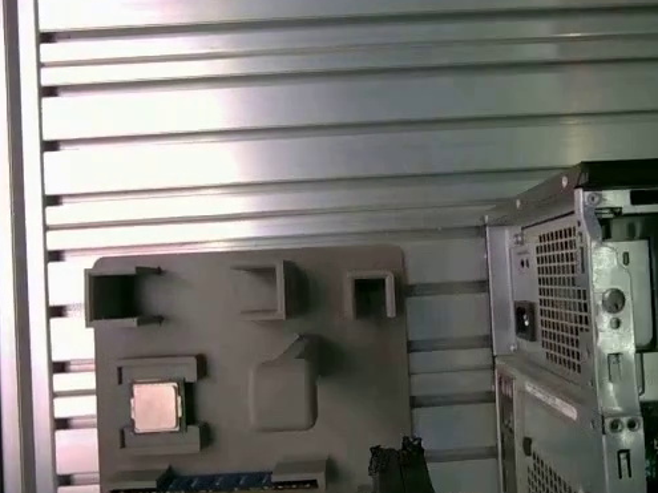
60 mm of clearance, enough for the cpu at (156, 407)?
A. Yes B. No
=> A
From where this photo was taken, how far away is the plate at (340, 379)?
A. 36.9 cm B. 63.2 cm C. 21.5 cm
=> A
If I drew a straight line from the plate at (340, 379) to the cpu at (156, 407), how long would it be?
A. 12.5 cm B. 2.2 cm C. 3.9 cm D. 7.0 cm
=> A
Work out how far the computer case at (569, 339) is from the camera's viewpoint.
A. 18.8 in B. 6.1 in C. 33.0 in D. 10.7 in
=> D
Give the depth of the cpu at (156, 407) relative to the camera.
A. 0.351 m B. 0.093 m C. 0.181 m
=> A
